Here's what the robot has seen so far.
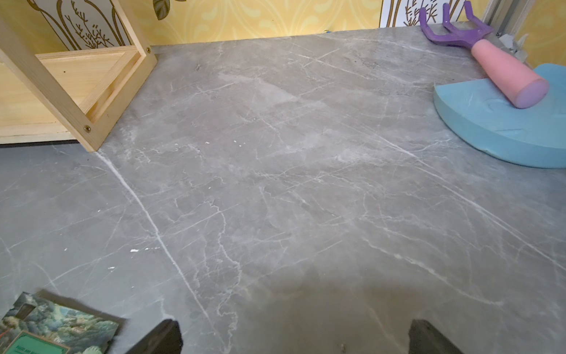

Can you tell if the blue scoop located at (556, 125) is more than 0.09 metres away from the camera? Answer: Yep
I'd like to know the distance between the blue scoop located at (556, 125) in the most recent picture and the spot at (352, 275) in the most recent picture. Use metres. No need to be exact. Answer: Approx. 0.21 metres
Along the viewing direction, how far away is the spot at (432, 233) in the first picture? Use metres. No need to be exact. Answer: Approx. 0.18 metres
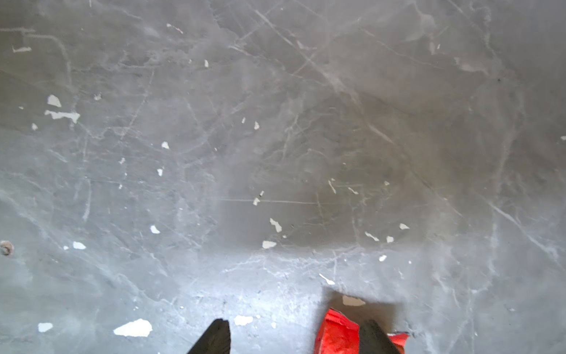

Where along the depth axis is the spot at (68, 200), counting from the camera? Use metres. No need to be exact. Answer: Approx. 0.18 metres
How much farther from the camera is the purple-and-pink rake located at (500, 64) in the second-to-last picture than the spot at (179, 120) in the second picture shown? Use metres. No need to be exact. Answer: 0.08 metres
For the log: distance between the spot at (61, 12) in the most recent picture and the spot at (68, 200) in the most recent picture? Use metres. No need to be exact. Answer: Approx. 0.12 metres
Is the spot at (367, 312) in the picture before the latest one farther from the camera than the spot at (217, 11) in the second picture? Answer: Nope
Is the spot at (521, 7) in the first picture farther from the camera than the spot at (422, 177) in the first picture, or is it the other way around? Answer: The spot at (521, 7) in the first picture
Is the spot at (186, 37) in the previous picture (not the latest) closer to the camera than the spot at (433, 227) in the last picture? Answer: Nope
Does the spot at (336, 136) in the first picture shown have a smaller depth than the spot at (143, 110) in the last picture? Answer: Nope
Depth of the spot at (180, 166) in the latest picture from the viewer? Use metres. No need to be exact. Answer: Approx. 0.18 metres
